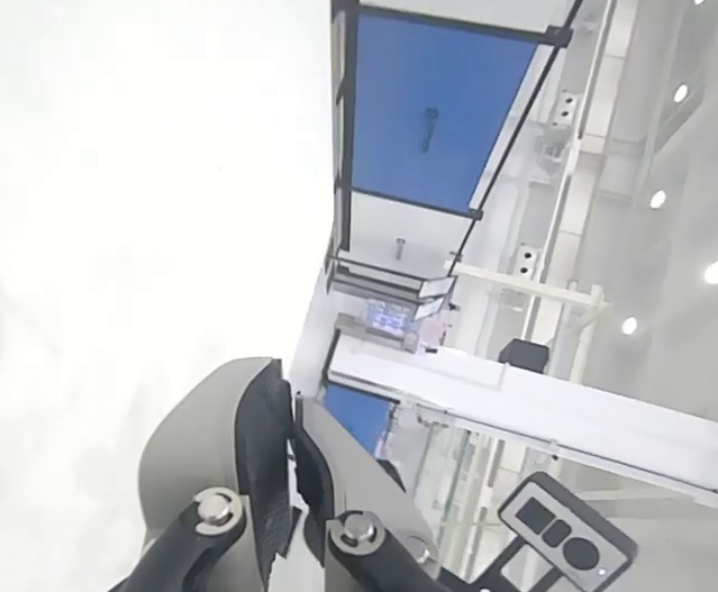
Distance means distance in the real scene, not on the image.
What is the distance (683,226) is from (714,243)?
34.1cm

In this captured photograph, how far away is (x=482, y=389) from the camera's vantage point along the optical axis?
11.174 ft

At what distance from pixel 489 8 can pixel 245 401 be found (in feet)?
6.777

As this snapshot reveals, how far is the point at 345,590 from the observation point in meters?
0.080

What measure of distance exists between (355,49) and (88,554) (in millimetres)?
2140

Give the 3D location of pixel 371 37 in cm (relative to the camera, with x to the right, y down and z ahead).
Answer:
(1.3, -92.5, 205.0)

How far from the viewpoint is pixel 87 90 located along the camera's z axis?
6.54 inches

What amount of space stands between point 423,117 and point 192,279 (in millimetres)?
2165

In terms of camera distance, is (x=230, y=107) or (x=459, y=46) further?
(x=459, y=46)

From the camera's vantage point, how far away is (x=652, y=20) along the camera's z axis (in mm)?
5184

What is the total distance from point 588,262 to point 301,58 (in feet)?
16.515

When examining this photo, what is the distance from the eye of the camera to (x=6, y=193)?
5.47 inches

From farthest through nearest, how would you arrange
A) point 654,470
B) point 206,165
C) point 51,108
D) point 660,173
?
point 660,173 > point 654,470 > point 206,165 > point 51,108

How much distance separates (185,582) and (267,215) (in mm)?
395

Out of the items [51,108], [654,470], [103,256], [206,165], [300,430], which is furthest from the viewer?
[654,470]

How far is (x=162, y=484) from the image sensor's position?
95 millimetres

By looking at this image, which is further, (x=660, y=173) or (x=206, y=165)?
(x=660, y=173)

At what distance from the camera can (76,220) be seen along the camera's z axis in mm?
176

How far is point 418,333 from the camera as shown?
355.2cm

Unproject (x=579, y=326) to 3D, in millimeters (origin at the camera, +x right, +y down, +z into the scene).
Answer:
(1835, 323, 4705)

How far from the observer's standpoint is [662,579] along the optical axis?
3.383 m

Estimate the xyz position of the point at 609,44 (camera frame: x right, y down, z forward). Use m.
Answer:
(2.066, -2.091, 5.156)

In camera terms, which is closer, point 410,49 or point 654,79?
point 410,49
